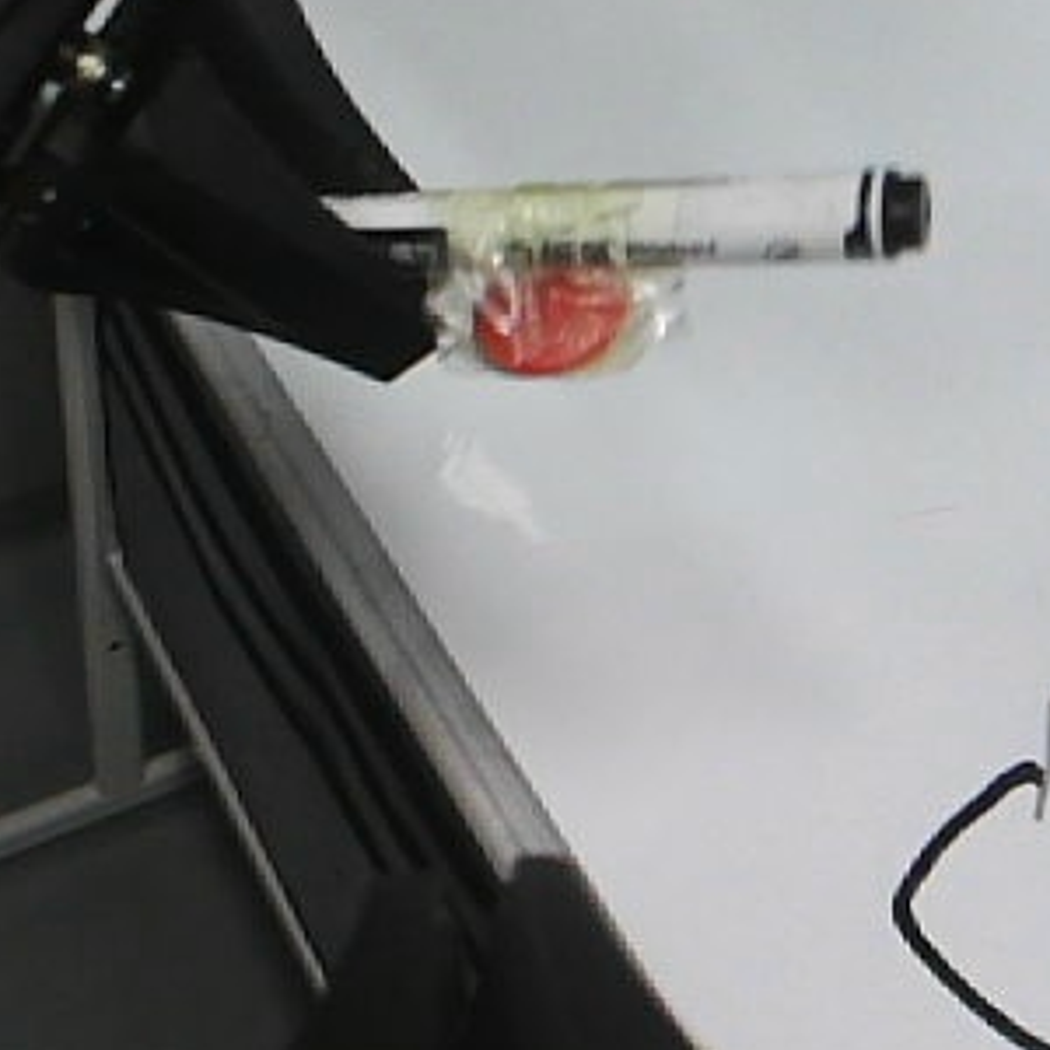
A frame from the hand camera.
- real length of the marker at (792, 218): 9 centimeters
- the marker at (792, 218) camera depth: 26 centimeters
